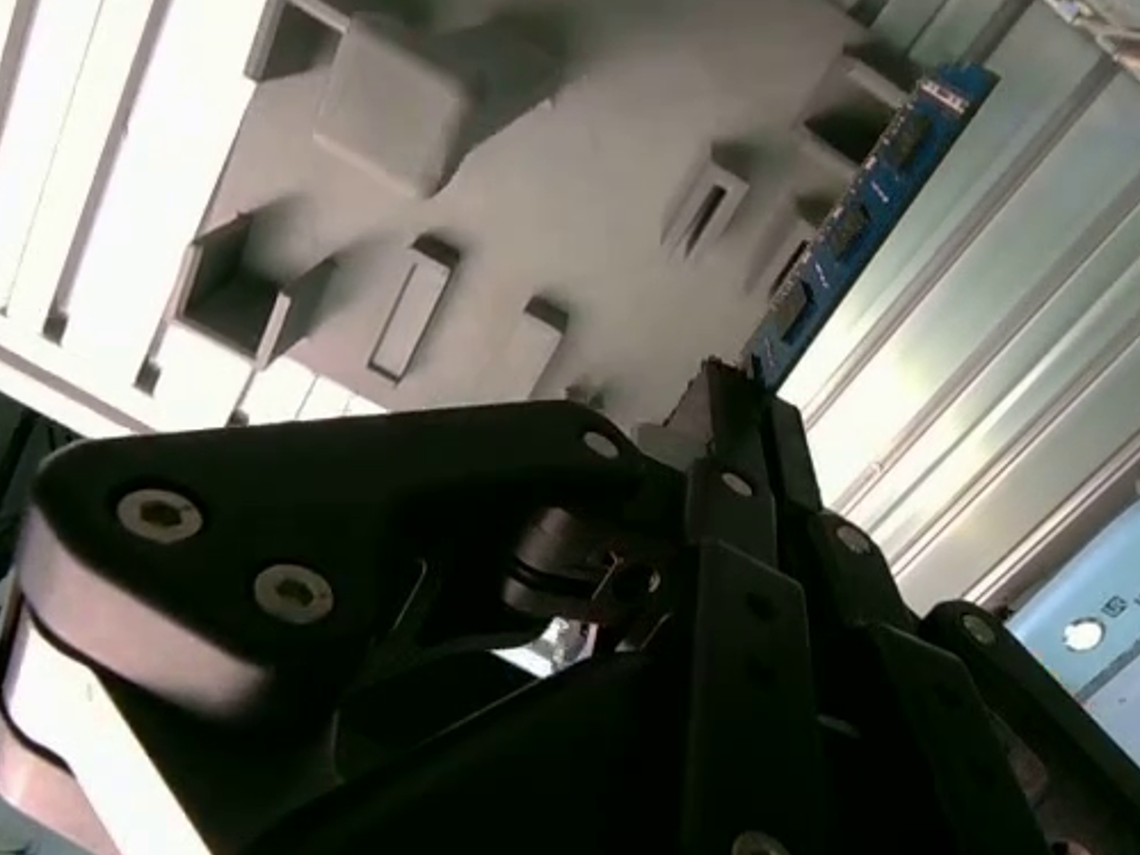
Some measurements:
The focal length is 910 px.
### Measure the ram at [871, 193] for me, longest side. No need to be exact.
Physically, the ram at [871, 193] is about 64 millimeters in length.

### how far away is the ram at [871, 193] from the camera in this shot
No need to be exact.
The distance from the camera to the ram at [871, 193] is 158 millimeters.

